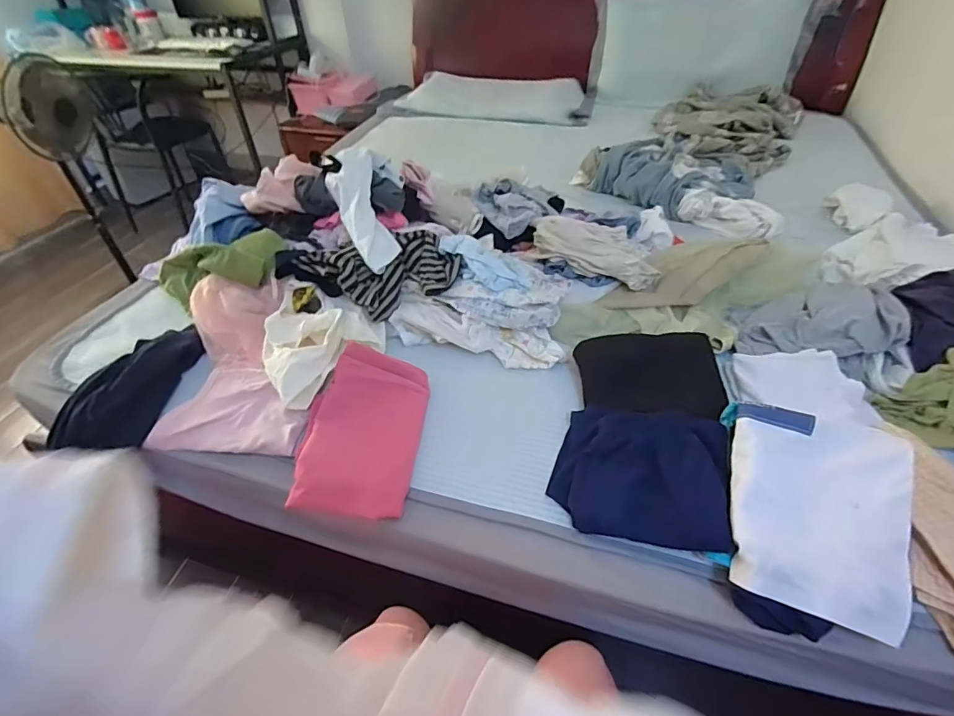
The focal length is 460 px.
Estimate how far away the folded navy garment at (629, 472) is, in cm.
62.6
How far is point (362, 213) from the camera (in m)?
0.88
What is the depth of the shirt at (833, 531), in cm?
53.7
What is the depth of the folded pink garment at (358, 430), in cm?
67.8
